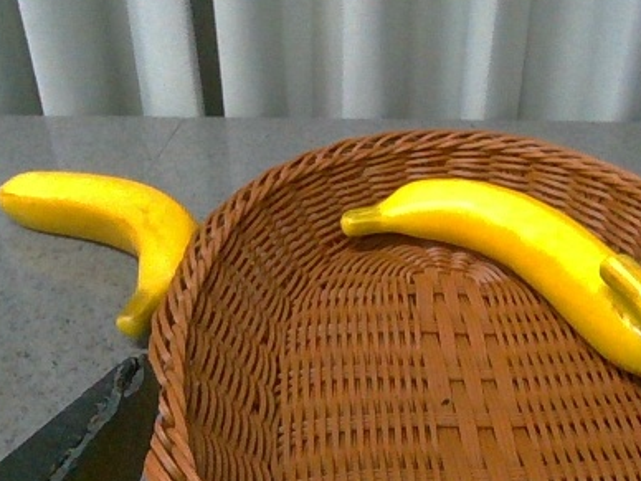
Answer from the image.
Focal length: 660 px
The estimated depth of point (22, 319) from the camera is 37.1 cm.
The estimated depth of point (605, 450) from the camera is 26.9 cm.
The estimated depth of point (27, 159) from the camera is 55.5 cm.
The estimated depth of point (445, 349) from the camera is 32.3 cm.
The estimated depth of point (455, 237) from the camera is 38.0 cm.
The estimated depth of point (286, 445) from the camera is 27.3 cm.
